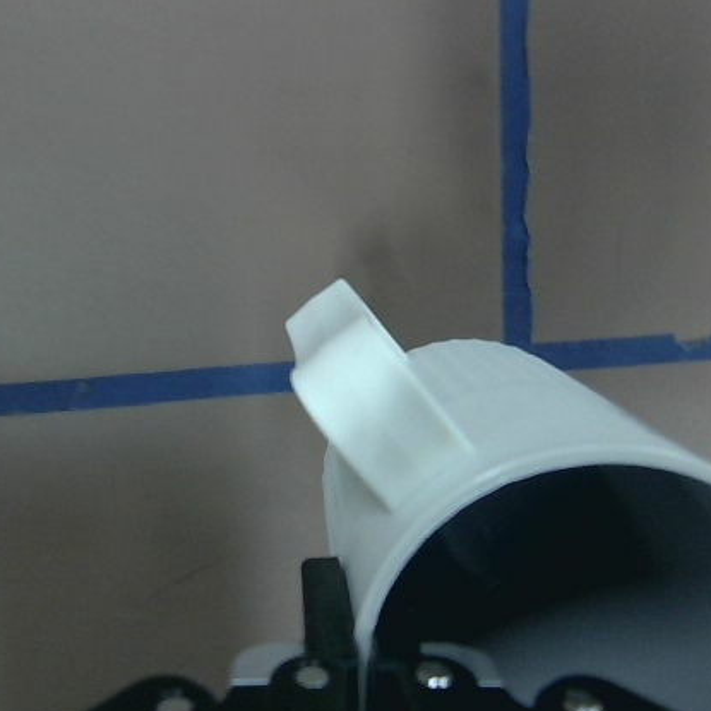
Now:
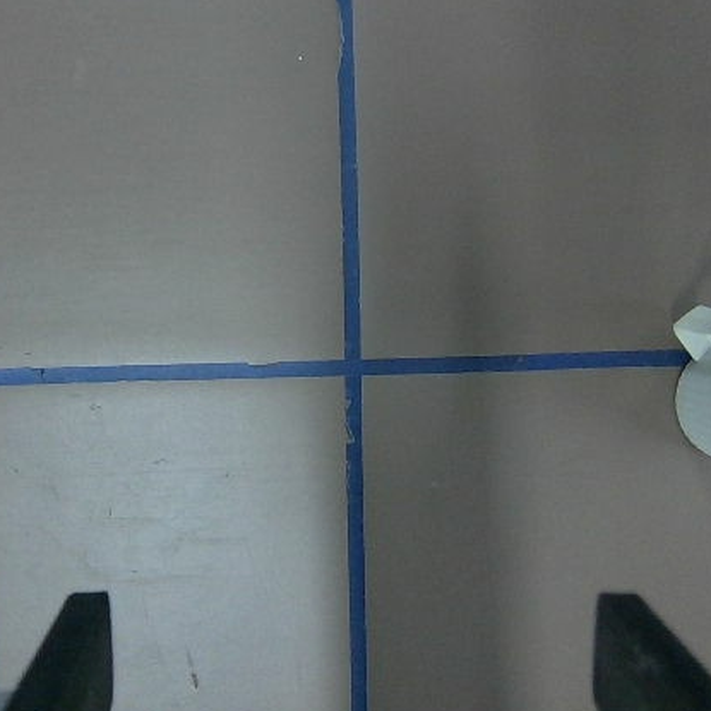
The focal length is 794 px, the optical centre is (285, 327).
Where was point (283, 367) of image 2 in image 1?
out of view
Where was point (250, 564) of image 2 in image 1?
out of view
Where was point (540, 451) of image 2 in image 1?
[137, 559]
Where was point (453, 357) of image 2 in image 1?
out of view
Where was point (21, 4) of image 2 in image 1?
out of view
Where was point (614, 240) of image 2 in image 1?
[256, 149]
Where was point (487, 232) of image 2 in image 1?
[0, 135]
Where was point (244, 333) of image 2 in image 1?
out of view
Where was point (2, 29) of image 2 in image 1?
out of view
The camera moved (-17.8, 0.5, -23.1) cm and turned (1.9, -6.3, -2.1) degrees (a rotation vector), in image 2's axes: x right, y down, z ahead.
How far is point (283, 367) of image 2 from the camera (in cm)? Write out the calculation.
Match in image 1: out of view, so can't triangulate
Depth by eye ≈ 48.3 cm
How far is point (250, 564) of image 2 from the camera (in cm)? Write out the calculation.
Match in image 1: out of view, so can't triangulate
Depth by eye ≈ 49.1 cm
